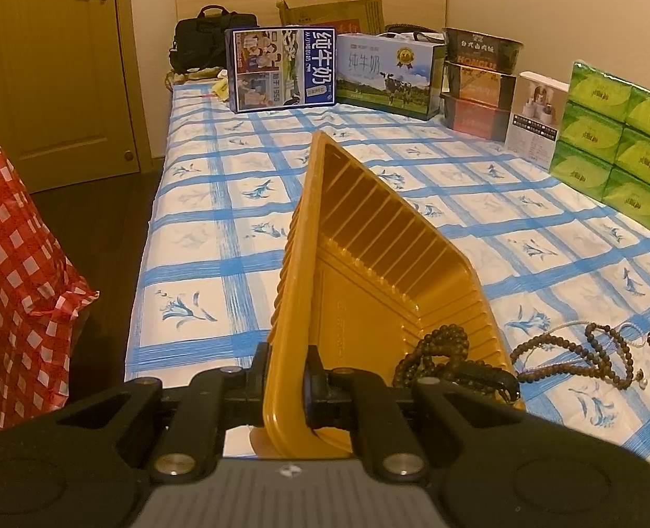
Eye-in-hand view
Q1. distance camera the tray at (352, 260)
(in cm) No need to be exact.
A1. About 35 centimeters

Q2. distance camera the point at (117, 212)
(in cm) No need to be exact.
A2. About 147 centimeters

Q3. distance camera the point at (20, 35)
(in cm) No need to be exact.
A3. About 118 centimeters

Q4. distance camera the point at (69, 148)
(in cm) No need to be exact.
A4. About 160 centimeters

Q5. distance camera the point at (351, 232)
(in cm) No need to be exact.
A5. About 35 centimeters

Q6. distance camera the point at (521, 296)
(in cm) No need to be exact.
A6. About 40 centimeters

